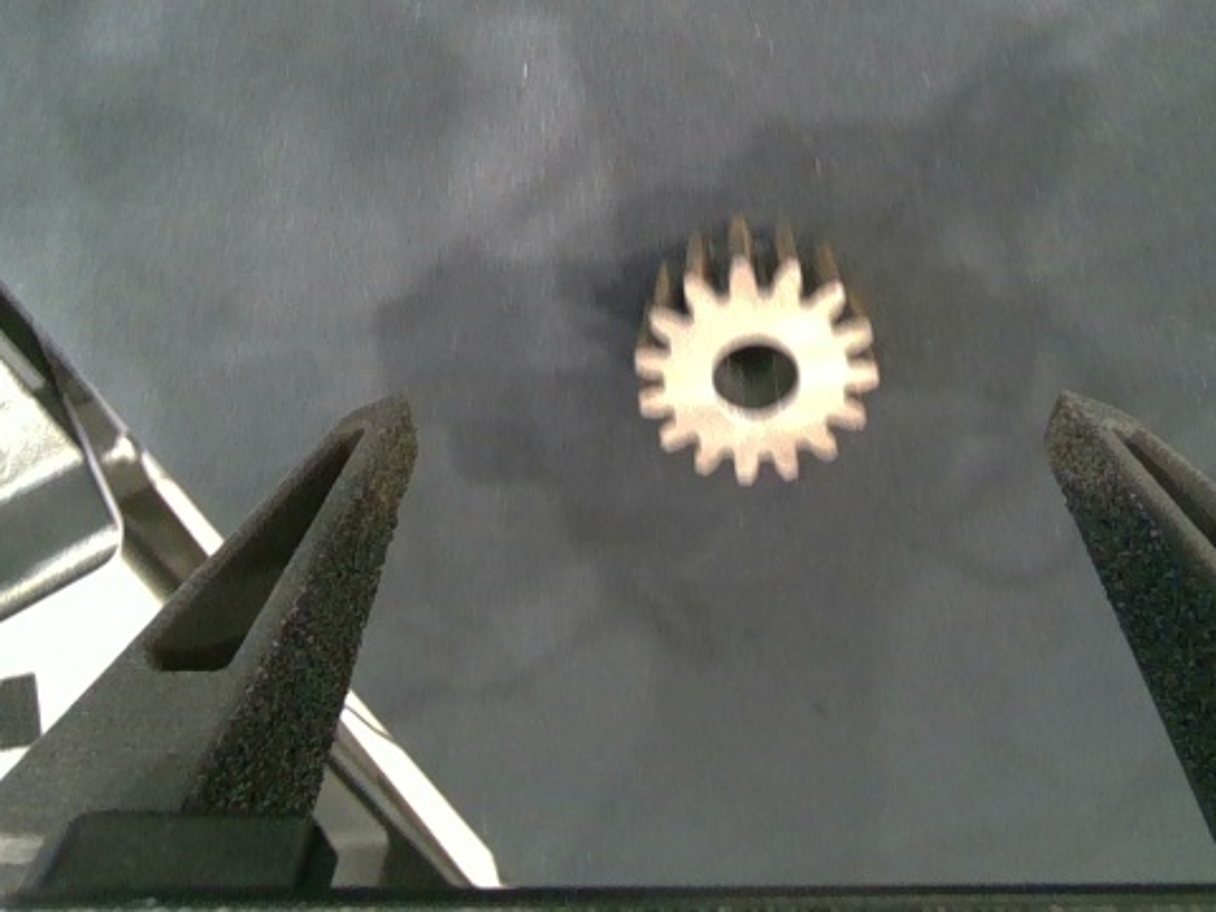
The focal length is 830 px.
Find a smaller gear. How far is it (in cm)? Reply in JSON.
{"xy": [758, 371], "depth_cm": 15.0}
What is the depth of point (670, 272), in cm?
16.1
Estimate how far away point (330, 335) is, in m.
0.173
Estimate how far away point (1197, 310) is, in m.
0.159
